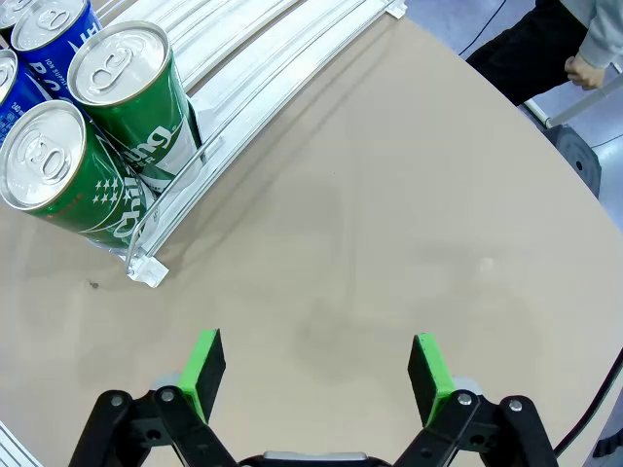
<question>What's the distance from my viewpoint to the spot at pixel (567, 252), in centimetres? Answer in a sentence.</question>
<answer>Seen from the camera, the spot at pixel (567, 252) lies at a depth of 31.2 centimetres.</answer>
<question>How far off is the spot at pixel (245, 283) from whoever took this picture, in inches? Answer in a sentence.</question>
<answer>From where the picture was taken, the spot at pixel (245, 283) is about 10.2 inches away.</answer>
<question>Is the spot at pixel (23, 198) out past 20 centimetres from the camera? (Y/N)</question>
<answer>N</answer>
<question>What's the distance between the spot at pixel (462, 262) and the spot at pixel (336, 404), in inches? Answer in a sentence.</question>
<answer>Measured point to point, the spot at pixel (462, 262) and the spot at pixel (336, 404) are 6.4 inches apart.</answer>
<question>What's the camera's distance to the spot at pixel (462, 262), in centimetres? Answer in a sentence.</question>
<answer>The distance from the camera to the spot at pixel (462, 262) is 28.9 centimetres.</answer>
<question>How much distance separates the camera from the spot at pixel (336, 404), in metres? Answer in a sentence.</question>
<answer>The distance from the camera to the spot at pixel (336, 404) is 0.256 metres.</answer>
